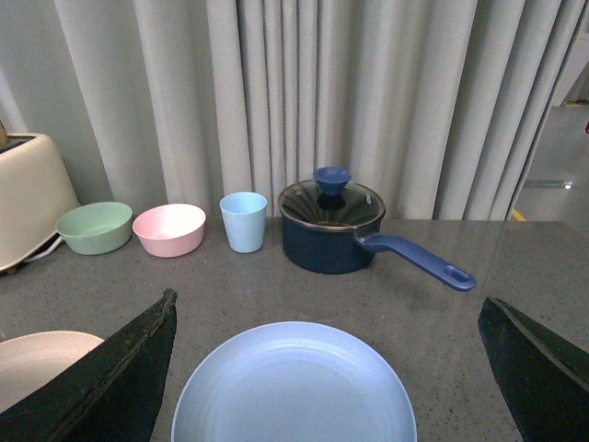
Sideways distance, fingertips to the light blue plate at (294, 387)? In m, please. Tell me briefly.
=> 0.009 m left, more or less.
Approach-axis distance from fingertips to the light blue plate at (294, 387), please. In m, please. Tell me briefly.
=> 0.172 m.
